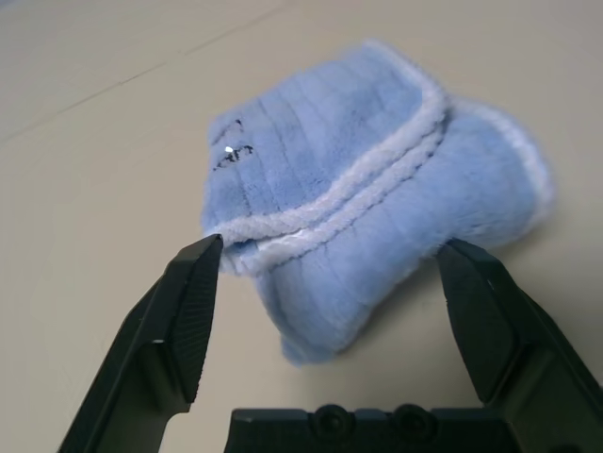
Measured from the camera, the farther of the surface at [397, 144] and the surface at [241, 336] is the surface at [241, 336].
From the viewpoint of this photo, the surface at [410, 192] is 13 cm away.
The camera is separated from the surface at [36, 71] by 38 cm.
The vector from the surface at [397, 144] to the surface at [241, 336] has a length of 13 cm.
In camera coordinates, the surface at [575, 240] has a depth of 18 cm.
The surface at [36, 71] and the surface at [565, 241] are 48 cm apart.
Between the surface at [483, 177] and the surface at [565, 241], the lens is nearest to the surface at [483, 177].
